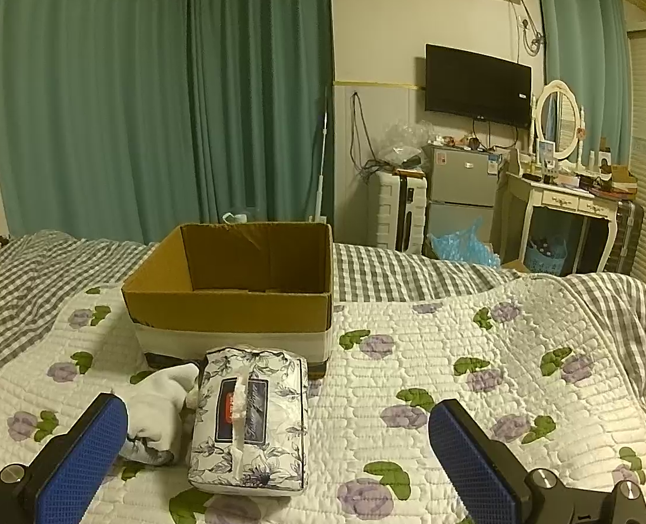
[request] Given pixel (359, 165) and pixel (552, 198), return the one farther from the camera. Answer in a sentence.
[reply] Of the two, pixel (359, 165) and pixel (552, 198), the farther is pixel (359, 165).
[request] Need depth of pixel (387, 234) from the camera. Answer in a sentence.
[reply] The distance from the camera to pixel (387, 234) is 1.95 meters.
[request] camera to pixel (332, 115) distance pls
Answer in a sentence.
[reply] In camera coordinates, pixel (332, 115) has a depth of 2.14 meters.
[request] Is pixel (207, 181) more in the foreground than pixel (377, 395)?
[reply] No
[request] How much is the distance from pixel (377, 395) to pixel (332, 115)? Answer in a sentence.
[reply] The distance separating pixel (377, 395) and pixel (332, 115) is roughly 2.05 meters.
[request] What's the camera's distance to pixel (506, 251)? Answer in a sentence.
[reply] Pixel (506, 251) has a depth from the camera of 2.10 meters.
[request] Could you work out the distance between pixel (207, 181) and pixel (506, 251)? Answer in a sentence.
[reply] In the real scene, pixel (207, 181) and pixel (506, 251) are separated by 1.99 meters, point to point.
